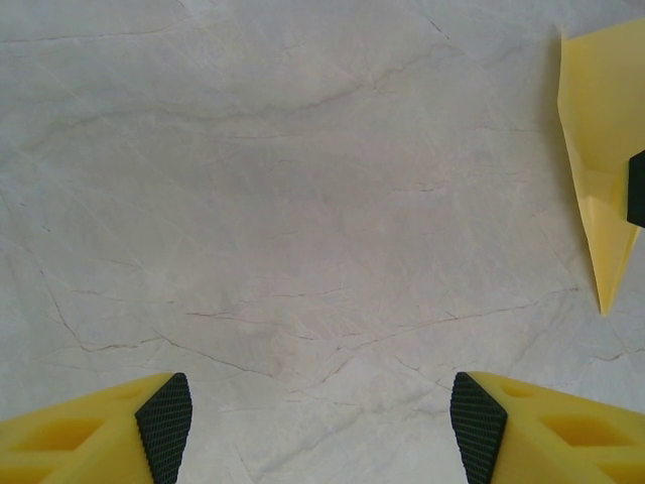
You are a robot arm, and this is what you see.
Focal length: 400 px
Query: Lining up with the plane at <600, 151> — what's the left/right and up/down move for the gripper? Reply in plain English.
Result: Before approaching the plane at <600, 151>, the arm must first move 19.3 cm to the right and 1.2 cm up.
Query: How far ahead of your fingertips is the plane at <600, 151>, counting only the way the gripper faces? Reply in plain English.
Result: In the pointing direction, the distance still to close between the jaws and the plane at <600, 151> is 19.8 cm.
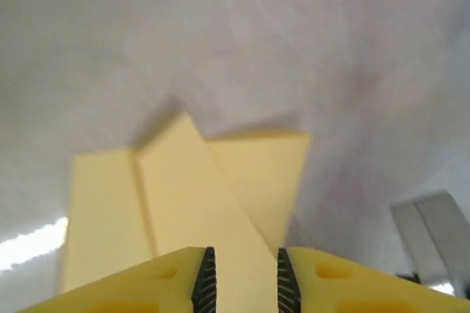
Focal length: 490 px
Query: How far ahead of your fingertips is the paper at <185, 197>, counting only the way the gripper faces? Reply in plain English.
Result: In the pointing direction, the distance still to close between the jaws and the paper at <185, 197> is 5.4 cm.
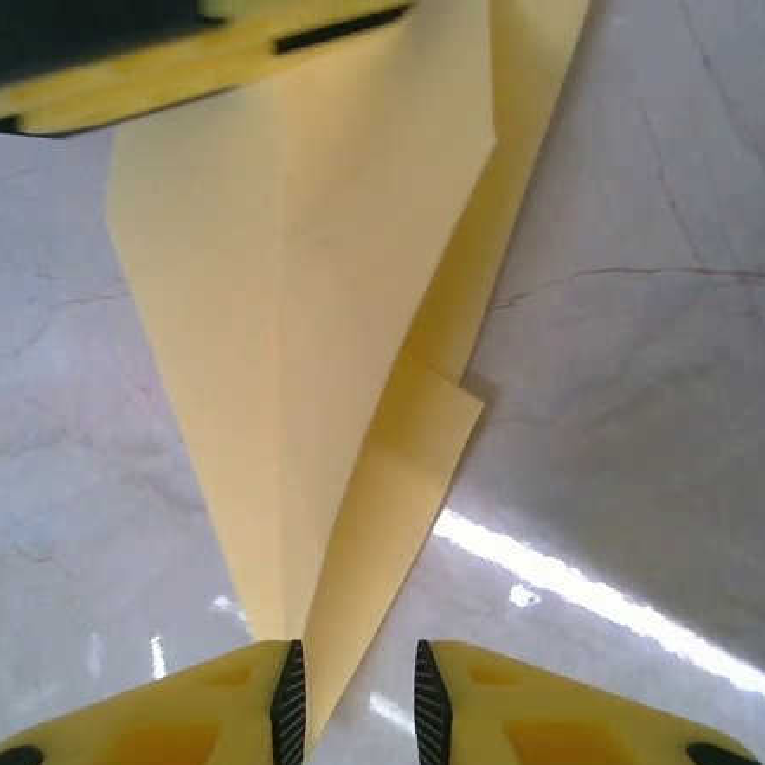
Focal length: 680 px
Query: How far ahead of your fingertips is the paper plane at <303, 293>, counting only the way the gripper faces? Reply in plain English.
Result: In the pointing direction, the distance still to close between the jaws and the paper plane at <303, 293> is 5.6 cm.
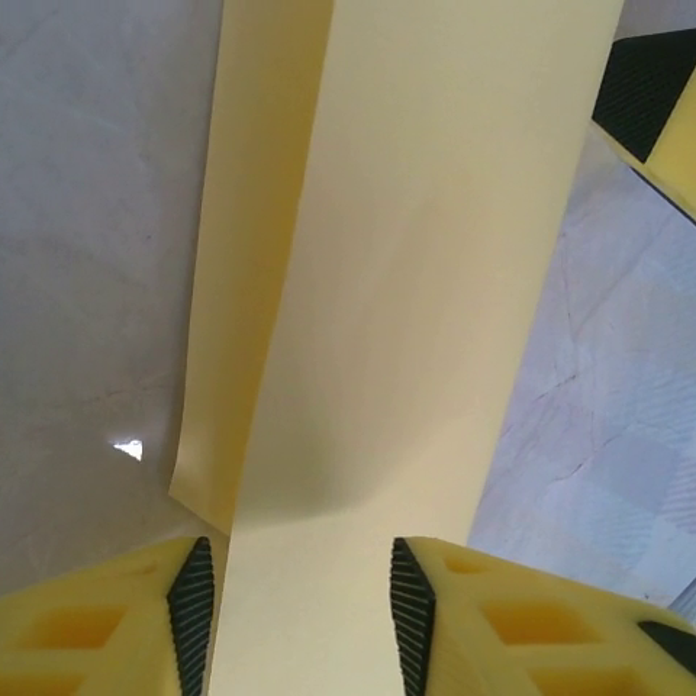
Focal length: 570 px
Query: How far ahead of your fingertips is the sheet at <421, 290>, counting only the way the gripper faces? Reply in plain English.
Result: In the pointing direction, the distance still to close between the jaws and the sheet at <421, 290> is 2.9 cm.
